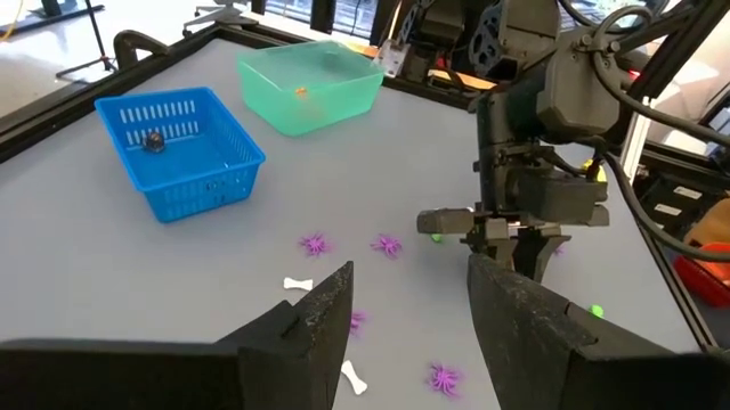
Query: Find the depth of pixel (195, 17). In centimetres, please.
Result: approximately 275.1 cm
Query: For this photo, is the white bone seen at (298, 284) or pixel (159, 174) closer to the camera?
Result: the white bone seen at (298, 284)
Query: Which sits further from the lens, pixel (111, 269) or pixel (517, 238)?
Result: pixel (517, 238)
Query: Less than 30 cm between the lens and pixel (668, 339)?
Result: no
Query: How far off is pixel (463, 289) from whoever took this picture, in centimetres?
Result: approximately 36.0 cm
Query: Would you say pixel (518, 132) lies more than 13 cm from where the camera is?
Result: yes
